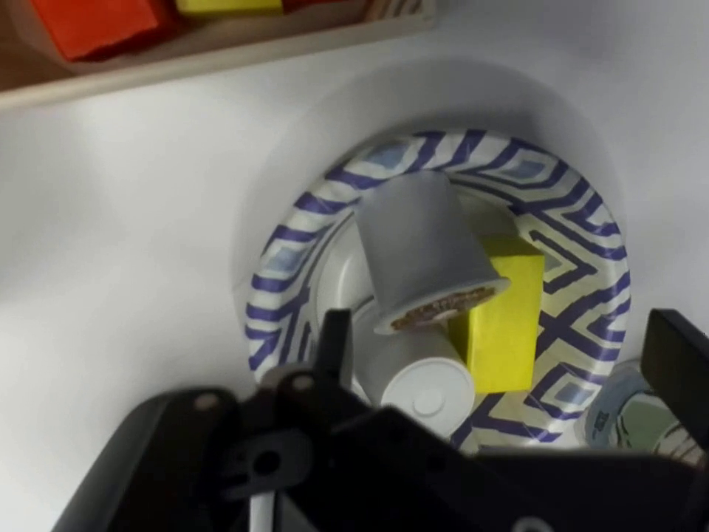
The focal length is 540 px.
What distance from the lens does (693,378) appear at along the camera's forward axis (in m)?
0.127

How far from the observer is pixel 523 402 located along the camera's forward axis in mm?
235

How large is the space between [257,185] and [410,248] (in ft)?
0.231

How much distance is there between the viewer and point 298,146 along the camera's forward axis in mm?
209

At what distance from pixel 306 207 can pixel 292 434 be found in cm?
8.8

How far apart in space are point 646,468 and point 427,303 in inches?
3.44

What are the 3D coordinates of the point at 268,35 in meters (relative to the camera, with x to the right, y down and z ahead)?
(-0.027, -0.073, 0.175)

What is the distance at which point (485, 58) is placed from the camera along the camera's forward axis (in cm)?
20.4

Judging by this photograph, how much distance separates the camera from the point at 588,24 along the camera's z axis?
203mm

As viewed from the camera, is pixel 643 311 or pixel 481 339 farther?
pixel 643 311

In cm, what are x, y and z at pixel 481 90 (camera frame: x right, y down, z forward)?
(5.0, -6.8, 20.8)

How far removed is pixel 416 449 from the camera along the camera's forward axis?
0.088m

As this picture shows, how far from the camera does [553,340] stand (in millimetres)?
233

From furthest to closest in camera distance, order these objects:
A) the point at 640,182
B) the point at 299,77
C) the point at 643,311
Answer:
the point at 643,311, the point at 640,182, the point at 299,77

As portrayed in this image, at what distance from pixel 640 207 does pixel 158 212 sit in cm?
20.2

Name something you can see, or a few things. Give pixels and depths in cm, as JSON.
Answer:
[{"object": "patterned bowl", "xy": [606, 243], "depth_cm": 19.7}, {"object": "coffee pod", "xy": [423, 237], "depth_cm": 17.9}]

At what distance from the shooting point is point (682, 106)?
217mm

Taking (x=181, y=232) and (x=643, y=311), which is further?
(x=643, y=311)
